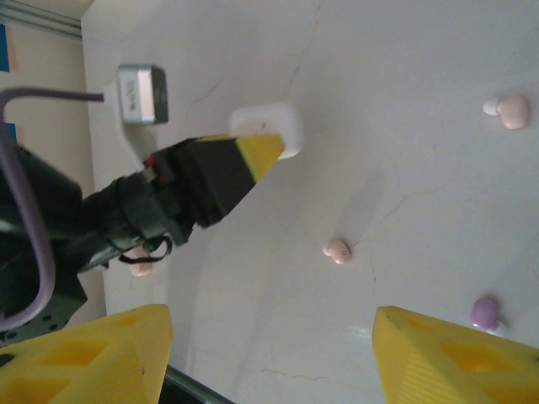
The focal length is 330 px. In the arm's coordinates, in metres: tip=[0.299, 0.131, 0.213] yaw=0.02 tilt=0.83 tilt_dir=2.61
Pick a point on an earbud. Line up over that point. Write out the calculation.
Earbud: pixel (338, 250)
Spot straight below the gripper: (459, 235)
Offset right in the picture: about -0.098 m
Offset up in the picture: about -0.024 m
Picture right, in the arm's axes = (cos(yaw), sin(yaw)) = (cos(0.02), sin(0.02)) = (1.000, 0.020)
Picture up, in the arm's axes = (-sin(yaw), cos(yaw)) = (-0.020, 1.000)
Move = offset right * picture right + offset up * picture up = -0.098 * (1.000, 0.020) + (-0.024) * (-0.020, 1.000) = (-0.098, -0.026) m
New position = tip + move = (0.299, 0.131) + (-0.098, -0.026) = (0.201, 0.105) m
Length of the move = sqrt((-0.098)^2 + (-0.026)^2) = 0.101 m
Lined up before moving (within 0.02 m)? 0.101 >= 0.02, so no
